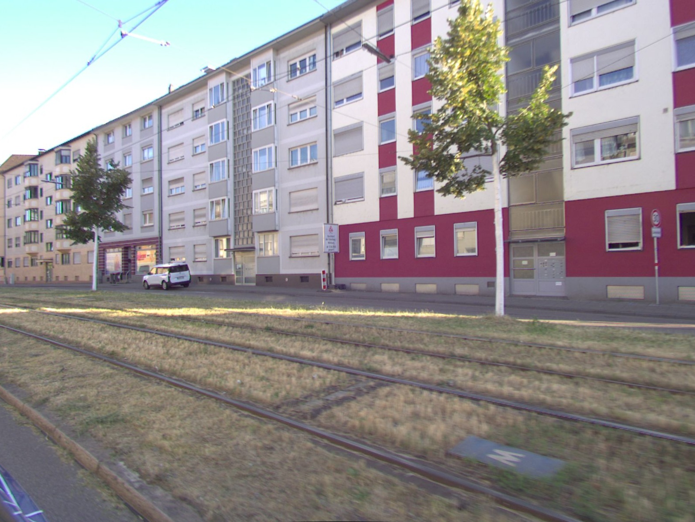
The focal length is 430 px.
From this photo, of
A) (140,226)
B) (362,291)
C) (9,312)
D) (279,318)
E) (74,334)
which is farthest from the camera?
(140,226)

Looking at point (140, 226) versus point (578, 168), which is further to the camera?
point (140, 226)

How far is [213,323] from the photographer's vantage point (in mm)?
9111

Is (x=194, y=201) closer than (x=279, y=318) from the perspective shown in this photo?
No

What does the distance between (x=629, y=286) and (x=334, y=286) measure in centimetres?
1359

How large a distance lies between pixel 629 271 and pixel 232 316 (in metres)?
14.1

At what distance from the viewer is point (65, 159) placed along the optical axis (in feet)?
167

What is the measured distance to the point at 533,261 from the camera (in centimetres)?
1822

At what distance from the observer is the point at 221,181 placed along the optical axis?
31369 millimetres

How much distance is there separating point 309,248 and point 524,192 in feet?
41.4

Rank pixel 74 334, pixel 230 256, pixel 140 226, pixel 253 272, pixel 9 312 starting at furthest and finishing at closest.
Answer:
pixel 140 226 → pixel 230 256 → pixel 253 272 → pixel 9 312 → pixel 74 334

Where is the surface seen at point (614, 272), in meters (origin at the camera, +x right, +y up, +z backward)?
(9.88, -0.42, -16.17)

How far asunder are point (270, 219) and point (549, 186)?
16591 mm

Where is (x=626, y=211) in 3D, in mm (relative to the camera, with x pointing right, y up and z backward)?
(10169, 1769, -15953)

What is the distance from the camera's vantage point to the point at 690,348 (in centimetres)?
614

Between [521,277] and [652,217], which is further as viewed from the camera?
[521,277]

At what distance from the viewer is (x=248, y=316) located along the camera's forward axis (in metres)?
10.4

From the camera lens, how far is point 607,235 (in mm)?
16322

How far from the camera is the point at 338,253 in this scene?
24.9 m

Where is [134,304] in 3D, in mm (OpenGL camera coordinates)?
(-7201, -1418, -14583)

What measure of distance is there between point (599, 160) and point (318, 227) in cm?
1481

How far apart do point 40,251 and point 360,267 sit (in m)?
49.1

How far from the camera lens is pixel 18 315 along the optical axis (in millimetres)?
11228
